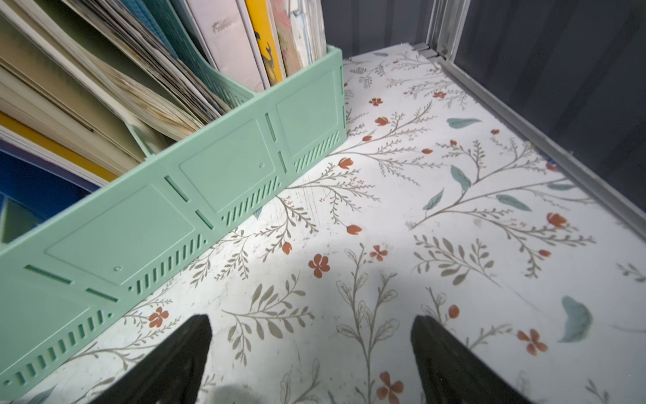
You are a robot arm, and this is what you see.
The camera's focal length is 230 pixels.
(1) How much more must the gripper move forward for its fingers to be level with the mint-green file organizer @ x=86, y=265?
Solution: 4.8cm
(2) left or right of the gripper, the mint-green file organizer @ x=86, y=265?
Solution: Left
